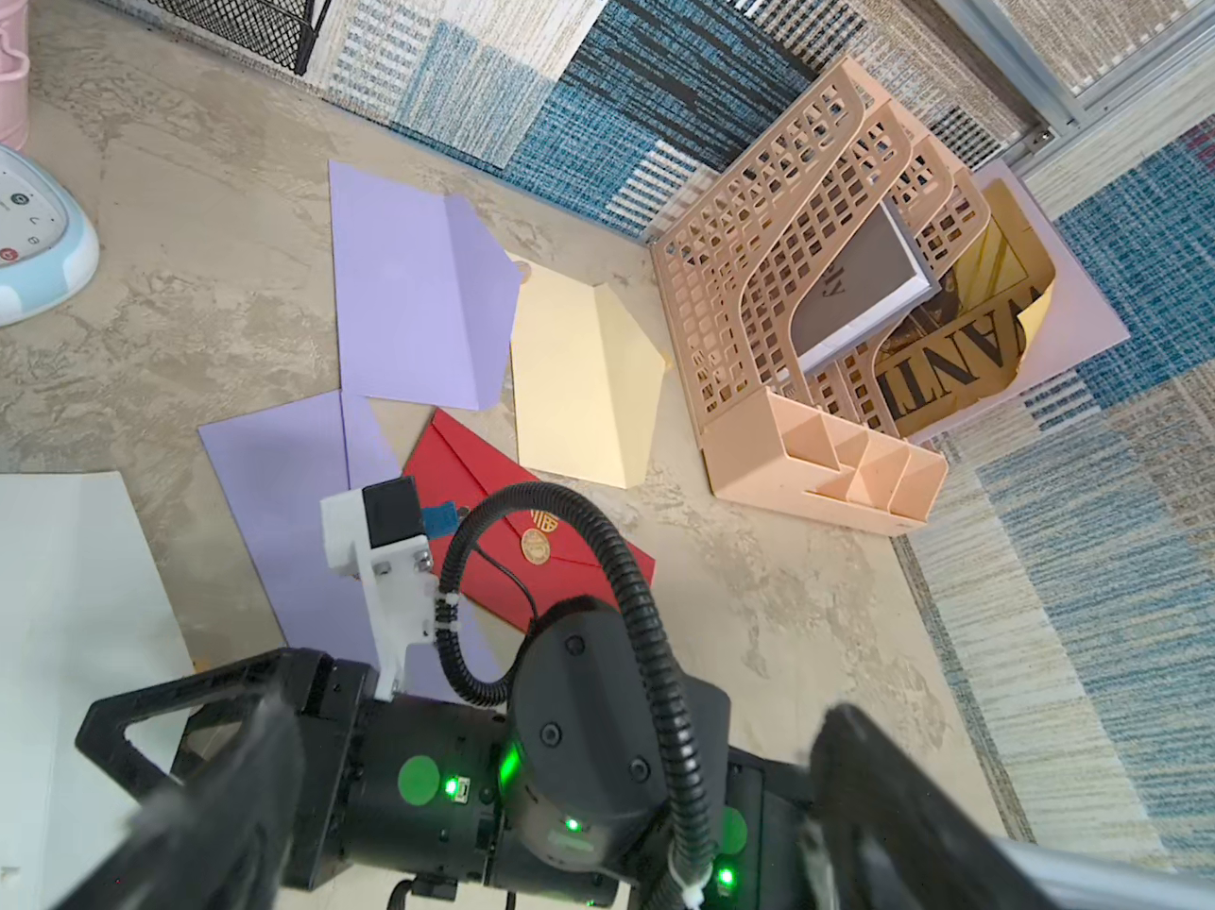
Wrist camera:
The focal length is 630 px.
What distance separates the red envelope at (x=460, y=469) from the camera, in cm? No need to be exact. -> 46 centimeters.
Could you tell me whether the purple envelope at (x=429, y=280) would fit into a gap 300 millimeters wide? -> Yes.
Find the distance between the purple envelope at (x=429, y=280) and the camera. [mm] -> 537 millimeters.
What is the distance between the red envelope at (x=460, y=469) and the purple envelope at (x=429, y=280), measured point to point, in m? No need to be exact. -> 0.16 meters.
